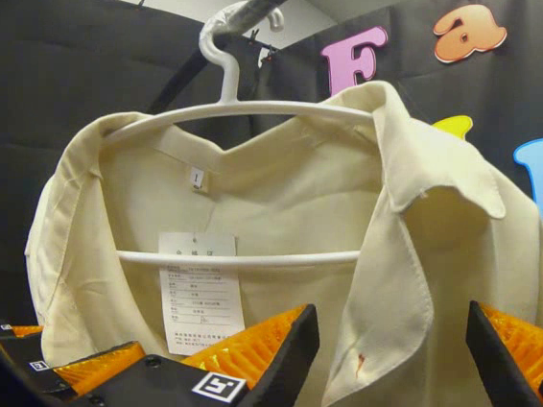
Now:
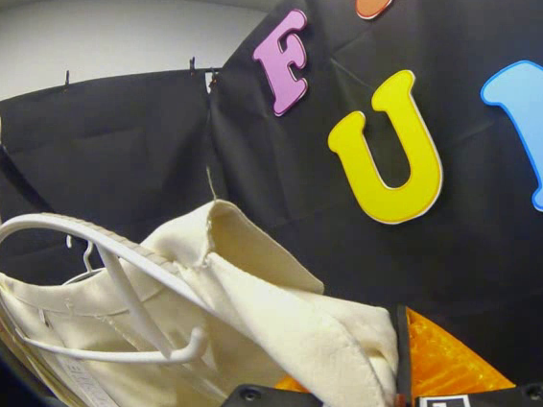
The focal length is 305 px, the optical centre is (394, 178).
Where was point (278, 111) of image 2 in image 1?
hidden
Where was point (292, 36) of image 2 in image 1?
[367, 49]
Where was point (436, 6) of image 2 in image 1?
[503, 72]
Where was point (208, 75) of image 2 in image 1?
[264, 50]
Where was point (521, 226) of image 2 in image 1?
hidden
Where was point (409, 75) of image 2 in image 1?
[467, 121]
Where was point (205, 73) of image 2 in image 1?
[262, 48]
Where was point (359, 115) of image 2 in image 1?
hidden
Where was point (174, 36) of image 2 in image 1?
[234, 0]
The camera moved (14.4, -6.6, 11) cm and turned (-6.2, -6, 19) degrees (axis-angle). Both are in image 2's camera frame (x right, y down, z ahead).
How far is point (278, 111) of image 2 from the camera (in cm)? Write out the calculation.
In image 1: hidden, so can't triangulate
Depth by eye ≈ 86.1 cm
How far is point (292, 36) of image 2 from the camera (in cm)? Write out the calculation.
In image 1: (367, 49)
Lens distortion: too large to triangulate
Depth by eye ≈ 81.9 cm
